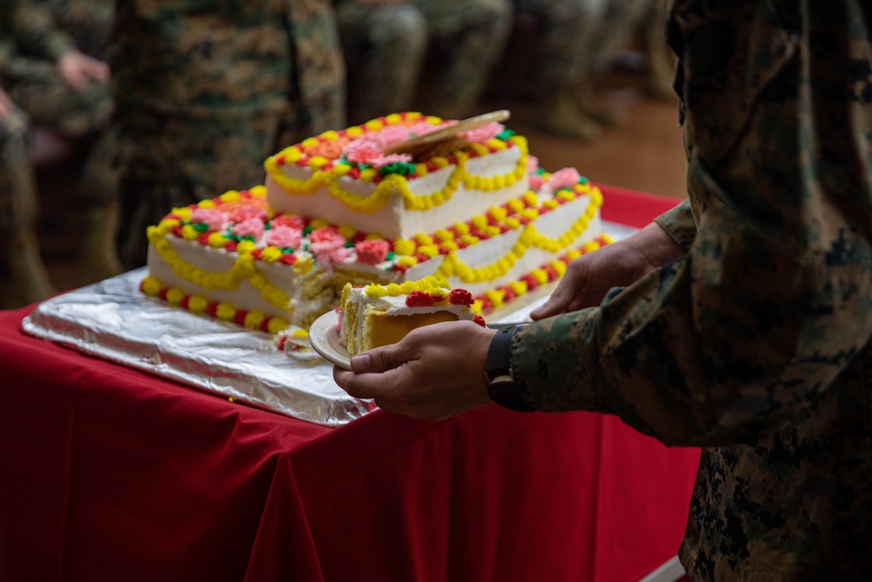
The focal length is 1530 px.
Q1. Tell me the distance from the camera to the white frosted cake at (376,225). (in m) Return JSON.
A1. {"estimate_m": 1.71}

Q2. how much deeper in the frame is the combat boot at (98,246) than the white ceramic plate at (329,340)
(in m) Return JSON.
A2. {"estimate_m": 1.48}

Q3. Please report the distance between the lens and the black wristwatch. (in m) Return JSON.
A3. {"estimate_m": 1.24}

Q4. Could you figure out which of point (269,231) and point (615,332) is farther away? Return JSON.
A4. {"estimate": "point (269,231)"}

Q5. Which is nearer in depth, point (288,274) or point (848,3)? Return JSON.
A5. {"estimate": "point (848,3)"}

